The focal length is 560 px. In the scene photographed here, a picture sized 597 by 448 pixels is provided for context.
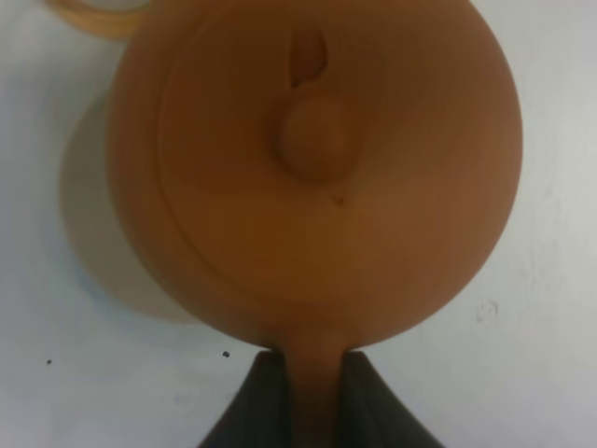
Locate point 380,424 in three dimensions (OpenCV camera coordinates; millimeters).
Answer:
(12, 31, 90)

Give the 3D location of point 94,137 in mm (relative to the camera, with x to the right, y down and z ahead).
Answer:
(-89, -38, 242)

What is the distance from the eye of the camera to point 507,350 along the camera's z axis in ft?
0.836

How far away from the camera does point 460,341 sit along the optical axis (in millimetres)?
255

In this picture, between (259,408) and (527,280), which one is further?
(527,280)

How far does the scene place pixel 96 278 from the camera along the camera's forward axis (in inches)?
10.01

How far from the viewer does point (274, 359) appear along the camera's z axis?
0.113 meters

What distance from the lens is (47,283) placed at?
0.255 m

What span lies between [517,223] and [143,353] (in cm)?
17.6

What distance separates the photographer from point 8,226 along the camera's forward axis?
9.88 inches

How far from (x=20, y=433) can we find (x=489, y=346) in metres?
0.223

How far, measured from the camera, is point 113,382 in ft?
0.865

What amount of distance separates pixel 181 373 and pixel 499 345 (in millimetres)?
145

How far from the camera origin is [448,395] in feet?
0.852

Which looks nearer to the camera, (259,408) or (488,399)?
(259,408)

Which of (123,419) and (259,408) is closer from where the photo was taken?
(259,408)

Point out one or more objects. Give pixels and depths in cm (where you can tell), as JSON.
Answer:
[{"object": "teapot", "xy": [317, 168]}, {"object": "saucer", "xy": [89, 225], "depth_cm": 24.9}]

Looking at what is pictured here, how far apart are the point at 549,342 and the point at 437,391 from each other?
5.4 centimetres
